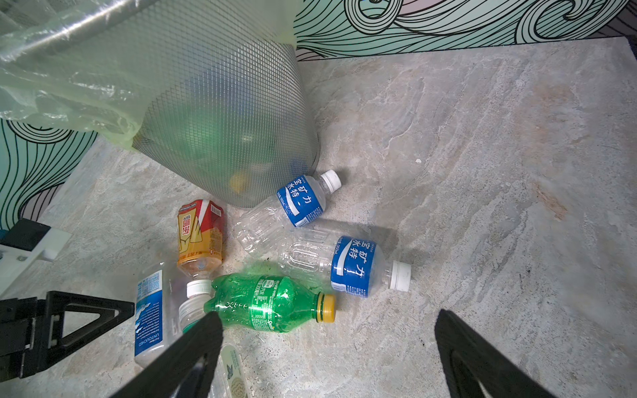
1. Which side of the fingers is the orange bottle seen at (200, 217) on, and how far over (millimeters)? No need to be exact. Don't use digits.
Left one hundred eighty-eight millimetres
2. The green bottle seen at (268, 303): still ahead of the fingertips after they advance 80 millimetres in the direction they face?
Yes
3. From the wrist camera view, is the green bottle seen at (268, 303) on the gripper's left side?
Yes
